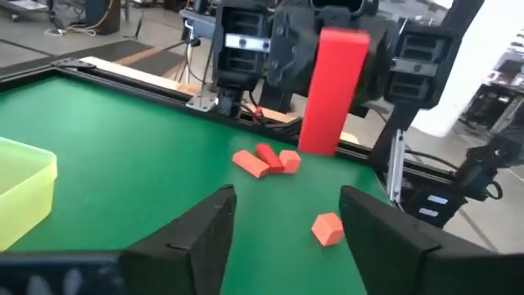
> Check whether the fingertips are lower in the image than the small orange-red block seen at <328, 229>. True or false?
false
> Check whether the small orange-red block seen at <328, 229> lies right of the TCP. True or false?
true
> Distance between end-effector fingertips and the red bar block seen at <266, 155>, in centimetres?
38.1 centimetres
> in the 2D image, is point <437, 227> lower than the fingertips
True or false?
true
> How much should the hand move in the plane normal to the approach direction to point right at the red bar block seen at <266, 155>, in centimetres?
left: 0.8 centimetres, down: 12.1 centimetres
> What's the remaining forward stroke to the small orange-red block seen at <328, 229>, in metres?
0.197 metres
